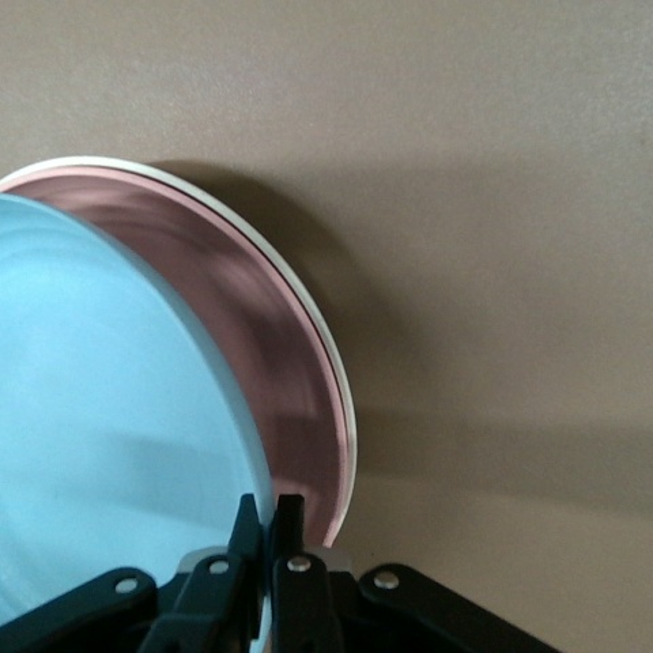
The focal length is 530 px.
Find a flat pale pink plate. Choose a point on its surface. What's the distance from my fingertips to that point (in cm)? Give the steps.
Where the fingertips would meet: at (273, 520), depth ≈ 16.4 cm
Flat pale pink plate: at (285, 366), depth ≈ 17.9 cm
Ahead = object depth − fingertip depth = 17.9 − 16.4 = 1.5 cm
Right of the fingertips ≈ 0.3 cm
Down from the fingertips ≈ -4.7 cm
Straight-line distance = √(ahead² + right² + down²) = √(1.5² + 0.3² + (-4.7)²) = 4.9 cm
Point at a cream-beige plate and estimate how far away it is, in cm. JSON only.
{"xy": [332, 358], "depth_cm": 16.9}
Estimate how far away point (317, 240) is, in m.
0.191
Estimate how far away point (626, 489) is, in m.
0.180
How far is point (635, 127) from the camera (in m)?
0.150
